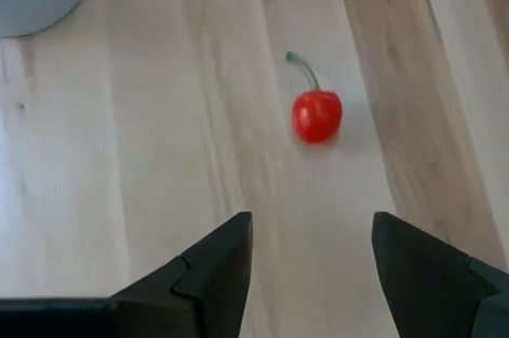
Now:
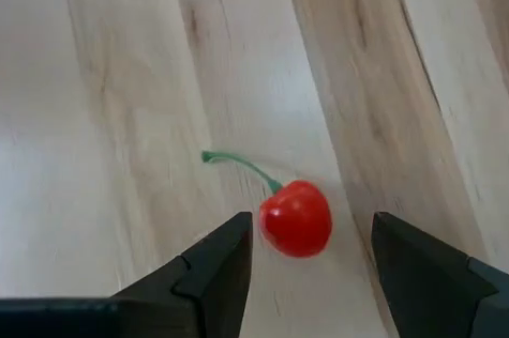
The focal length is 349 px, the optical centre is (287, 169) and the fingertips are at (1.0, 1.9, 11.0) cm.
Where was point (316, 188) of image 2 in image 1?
[337, 97]
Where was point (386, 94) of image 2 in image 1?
[403, 32]
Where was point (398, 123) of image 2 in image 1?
[409, 50]
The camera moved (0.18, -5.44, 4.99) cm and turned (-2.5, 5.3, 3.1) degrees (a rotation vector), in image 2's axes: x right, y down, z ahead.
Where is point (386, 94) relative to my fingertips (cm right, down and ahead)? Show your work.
Match in image 1: (403, 32)
Lens distortion: small
With the camera's turn undone = (403, 32) rotated by (2.5, -5.3, -3.1) degrees = (362, 13)
Shift in y = 13 − 94 = -81 px
Pixels from centre = 13 − 169 = -156 px
Depth = (focal length × move down − pixels from centre × move ahead) / shift = (349 × (-5.44) − (-156) × 4.99) / (-81) = (-1898.56 − (-778.44)) / (-81) = -1120.12 / (-81) = 13.8 cm
Right of the camera = (x − centre x) × depth / focal length = (386 − 287) × 13.8 / 349 = 3.9 cm
Down from the camera = (y − centre y) × depth / focal length = (94 − 169) × 13.8 / 349 = -3.0 cm
Offset = (right, down, depth) − fingertips = (3.9, -3.0, 13.8) − (1.0, 1.9, 11.0) = (2.9, -4.9, 2.8) cm
Between the fingers? no
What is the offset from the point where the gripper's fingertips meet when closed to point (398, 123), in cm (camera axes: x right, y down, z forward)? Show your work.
Match in image 1: (409, 50)
Lens distortion: small
With the camera's turn undone = (409, 50) rotated by (2.5, -5.3, -3.1) degrees = (369, 31)
Shift in y = 31 − 123 = -92 px
Pixels from centre = 31 − 169 = -138 px
Depth = (focal length × move down − pixels from centre × move ahead) / shift = (349 × (-5.44) − (-138) × 4.99) / (-92) = (-1898.56 − (-688.62)) / (-92) = -1209.94 / (-92) = 13.2 cm
Right of the camera = (x − centre x) × depth / focal length = (398 − 287) × 13.2 / 349 = 4.2 cm
Down from the camera = (y − centre y) × depth / focal length = (123 − 169) × 13.2 / 349 = -1.7 cm
Offset = (right, down, depth) − fingertips = (4.2, -1.7, 13.2) − (1.0, 1.9, 11.0) = (3.2, -3.6, 2.2) cm
Between the fingers? no
